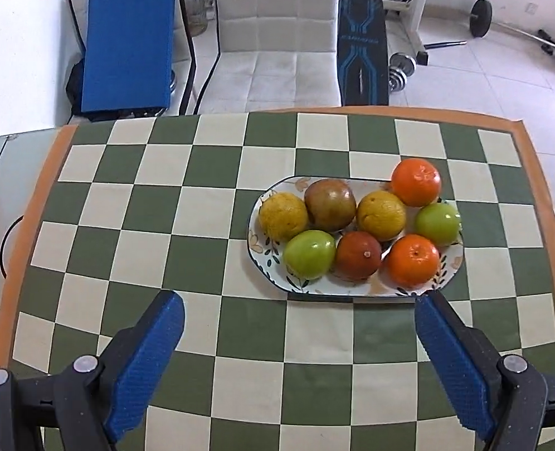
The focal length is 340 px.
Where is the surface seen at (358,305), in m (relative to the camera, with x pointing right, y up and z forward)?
(0.097, -0.099, 0.401)

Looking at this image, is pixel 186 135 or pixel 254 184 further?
pixel 186 135

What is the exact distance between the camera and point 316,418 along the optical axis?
345mm

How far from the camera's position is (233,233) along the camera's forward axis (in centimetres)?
44.6

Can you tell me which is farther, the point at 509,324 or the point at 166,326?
the point at 509,324

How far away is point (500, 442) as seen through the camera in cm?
4.9

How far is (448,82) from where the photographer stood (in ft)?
5.197

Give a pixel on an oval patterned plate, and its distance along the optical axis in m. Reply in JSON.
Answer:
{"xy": [269, 267], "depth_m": 0.405}

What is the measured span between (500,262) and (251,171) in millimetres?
386

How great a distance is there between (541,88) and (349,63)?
1.415 meters

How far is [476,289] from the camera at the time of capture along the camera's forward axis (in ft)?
1.308

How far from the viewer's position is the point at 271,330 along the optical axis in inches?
15.43

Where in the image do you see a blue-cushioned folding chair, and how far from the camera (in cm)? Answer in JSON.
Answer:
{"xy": [126, 41], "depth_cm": 83.8}

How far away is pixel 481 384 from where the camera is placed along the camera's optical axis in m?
0.067

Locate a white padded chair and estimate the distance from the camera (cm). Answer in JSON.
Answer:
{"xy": [276, 33], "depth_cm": 99.4}

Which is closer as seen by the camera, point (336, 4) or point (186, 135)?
point (186, 135)

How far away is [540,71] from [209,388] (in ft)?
8.707

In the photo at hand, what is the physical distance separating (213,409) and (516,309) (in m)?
0.416

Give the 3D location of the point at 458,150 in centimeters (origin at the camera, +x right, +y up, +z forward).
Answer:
(29.6, 12.0, 49.4)

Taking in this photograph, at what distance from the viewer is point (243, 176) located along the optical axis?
1.586 feet
